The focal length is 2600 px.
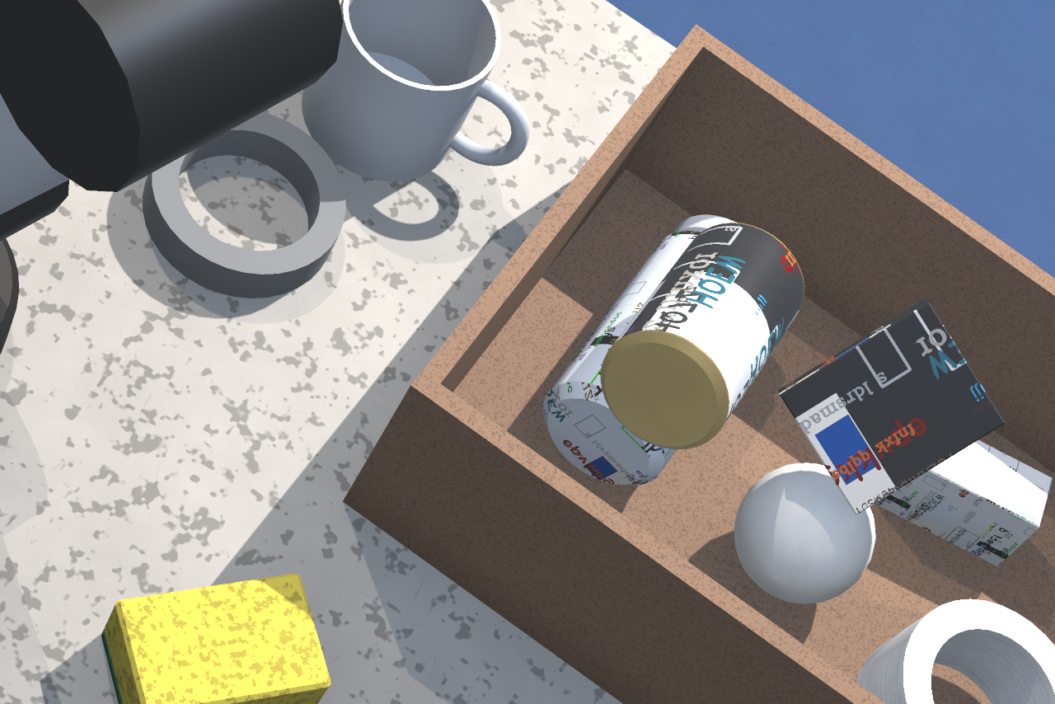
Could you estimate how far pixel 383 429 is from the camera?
53.11 inches

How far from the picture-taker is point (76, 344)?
1315mm

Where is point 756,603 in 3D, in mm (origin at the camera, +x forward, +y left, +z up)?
(1366, -120, -132)

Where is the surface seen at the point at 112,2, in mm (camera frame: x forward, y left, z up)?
(928, 148, 124)

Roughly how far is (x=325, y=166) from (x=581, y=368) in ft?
0.599

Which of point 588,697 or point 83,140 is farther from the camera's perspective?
point 588,697

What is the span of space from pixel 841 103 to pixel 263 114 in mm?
1212

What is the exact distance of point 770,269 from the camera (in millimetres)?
1302

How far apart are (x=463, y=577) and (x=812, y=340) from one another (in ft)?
0.912

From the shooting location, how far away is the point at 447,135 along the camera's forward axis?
4.643ft

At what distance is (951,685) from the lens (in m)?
1.381

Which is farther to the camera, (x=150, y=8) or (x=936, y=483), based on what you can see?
(x=936, y=483)

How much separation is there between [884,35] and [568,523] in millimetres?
1449

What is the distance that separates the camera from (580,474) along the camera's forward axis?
1371mm

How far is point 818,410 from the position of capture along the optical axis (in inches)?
51.17

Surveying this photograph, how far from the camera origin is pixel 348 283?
1388mm

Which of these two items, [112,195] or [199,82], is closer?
[199,82]

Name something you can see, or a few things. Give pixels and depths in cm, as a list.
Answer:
- mug (399,111): 137.8 cm
- box (891,406): 129.7 cm
